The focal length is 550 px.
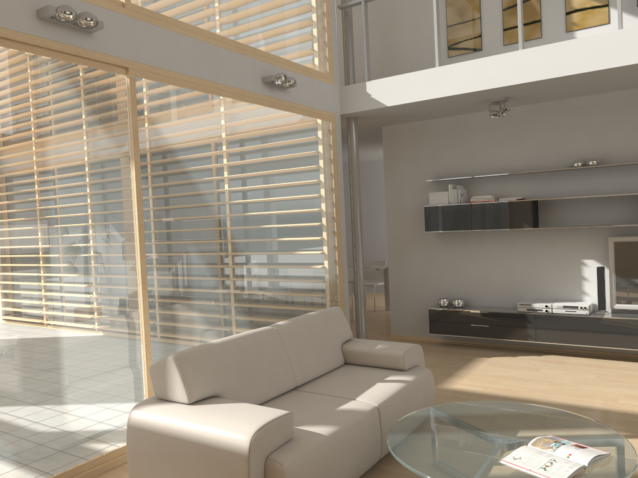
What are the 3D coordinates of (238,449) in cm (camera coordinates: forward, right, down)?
(260, -38, 99)

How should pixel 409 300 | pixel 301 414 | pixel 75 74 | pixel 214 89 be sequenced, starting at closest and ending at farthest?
pixel 301 414, pixel 75 74, pixel 214 89, pixel 409 300

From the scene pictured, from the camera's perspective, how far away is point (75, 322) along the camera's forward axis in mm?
3419

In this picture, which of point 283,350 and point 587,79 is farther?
point 587,79

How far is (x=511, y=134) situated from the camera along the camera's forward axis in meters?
6.14

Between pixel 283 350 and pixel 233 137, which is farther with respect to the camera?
pixel 233 137

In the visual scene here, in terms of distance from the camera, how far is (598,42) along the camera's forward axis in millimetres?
4648

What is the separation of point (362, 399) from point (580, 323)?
3.20 metres

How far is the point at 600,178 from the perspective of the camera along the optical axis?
5678mm

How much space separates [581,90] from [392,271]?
9.73ft

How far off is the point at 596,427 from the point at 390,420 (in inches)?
45.3

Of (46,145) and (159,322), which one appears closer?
(46,145)

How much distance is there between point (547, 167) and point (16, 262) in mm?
5123

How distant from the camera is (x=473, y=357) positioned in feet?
19.4

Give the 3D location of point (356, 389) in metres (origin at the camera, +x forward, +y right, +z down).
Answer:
(3.63, 0.25, 0.99)

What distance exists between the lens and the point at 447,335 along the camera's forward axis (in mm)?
6364

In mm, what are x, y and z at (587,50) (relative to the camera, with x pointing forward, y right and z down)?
(4697, 2285, -1607)

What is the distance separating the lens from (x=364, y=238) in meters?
11.6

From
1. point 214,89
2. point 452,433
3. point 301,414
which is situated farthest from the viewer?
point 214,89

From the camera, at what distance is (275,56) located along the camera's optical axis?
5.13m

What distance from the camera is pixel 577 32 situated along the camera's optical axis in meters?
5.72

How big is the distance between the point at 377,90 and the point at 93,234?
11.2 feet

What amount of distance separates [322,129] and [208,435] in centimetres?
376
